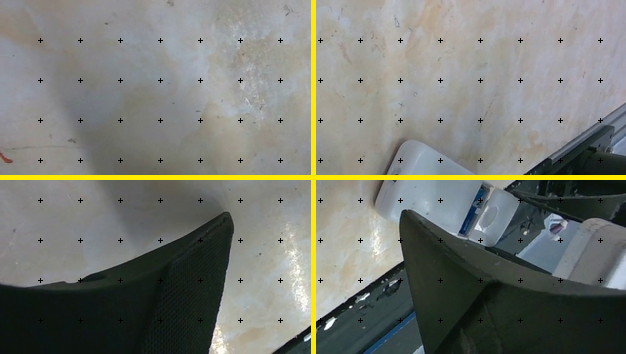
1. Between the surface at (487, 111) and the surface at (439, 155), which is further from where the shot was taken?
Depth comparison of the surface at (439, 155) and the surface at (487, 111): the farther is the surface at (487, 111).
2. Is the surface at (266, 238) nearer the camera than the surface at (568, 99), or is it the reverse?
Of the surface at (266, 238) and the surface at (568, 99), the camera is closer to the surface at (266, 238).
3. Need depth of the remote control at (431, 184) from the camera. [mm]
The depth at the remote control at (431, 184) is 215 mm.
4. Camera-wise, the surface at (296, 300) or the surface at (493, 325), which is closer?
From the camera's viewpoint, the closer of the surface at (296, 300) and the surface at (493, 325) is the surface at (493, 325).
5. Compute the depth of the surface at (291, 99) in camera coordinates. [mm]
The surface at (291, 99) sits 152 mm from the camera.
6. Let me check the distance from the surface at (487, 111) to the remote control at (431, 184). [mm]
Measured point to point, the surface at (487, 111) and the remote control at (431, 184) are 97 mm apart.
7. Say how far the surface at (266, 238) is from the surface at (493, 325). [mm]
Between the surface at (266, 238) and the surface at (493, 325), the distance is 120 mm.
